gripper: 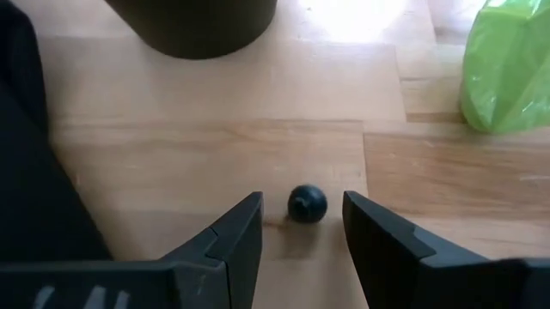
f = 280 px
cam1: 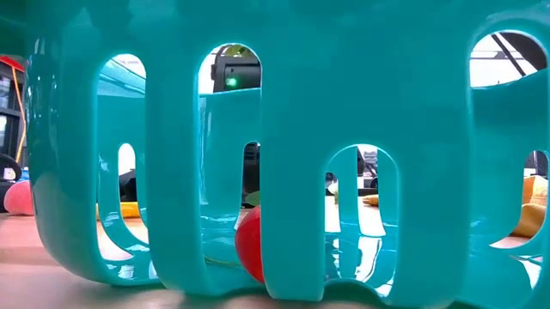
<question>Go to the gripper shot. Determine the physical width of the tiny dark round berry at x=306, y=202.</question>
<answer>1.5 centimetres</answer>
